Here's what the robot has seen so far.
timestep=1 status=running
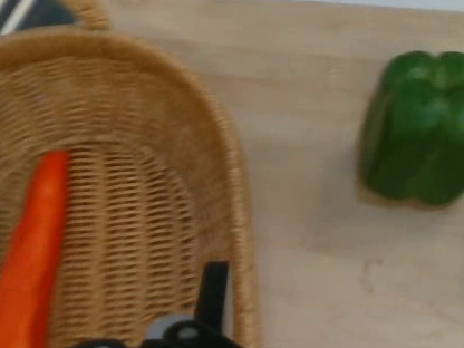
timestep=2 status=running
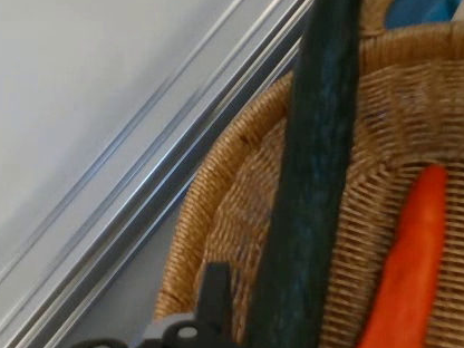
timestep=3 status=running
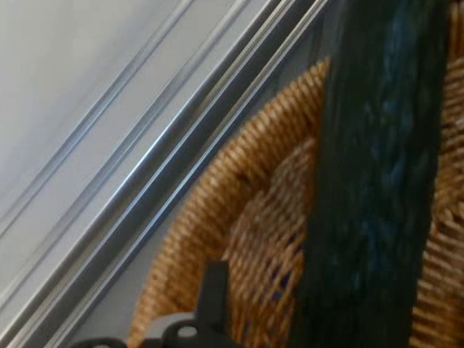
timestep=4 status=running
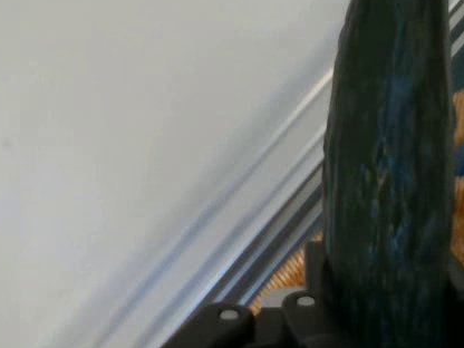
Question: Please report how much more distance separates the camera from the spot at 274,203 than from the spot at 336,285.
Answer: 35.4 cm

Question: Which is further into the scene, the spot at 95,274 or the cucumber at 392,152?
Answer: The spot at 95,274

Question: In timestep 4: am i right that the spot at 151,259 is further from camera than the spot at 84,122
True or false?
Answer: True

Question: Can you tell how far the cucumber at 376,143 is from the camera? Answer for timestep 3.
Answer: 18.8 cm

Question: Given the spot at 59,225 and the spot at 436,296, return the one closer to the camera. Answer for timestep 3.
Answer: The spot at 436,296

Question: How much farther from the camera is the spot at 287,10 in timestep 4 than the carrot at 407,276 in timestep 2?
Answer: 16.9 cm

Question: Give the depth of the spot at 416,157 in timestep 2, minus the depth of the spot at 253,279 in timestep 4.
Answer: -9.9 cm

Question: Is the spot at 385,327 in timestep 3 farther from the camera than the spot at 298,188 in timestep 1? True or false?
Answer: False

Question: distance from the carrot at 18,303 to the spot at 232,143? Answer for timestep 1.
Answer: 15.9 cm

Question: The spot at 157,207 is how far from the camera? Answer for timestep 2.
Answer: 51.7 cm

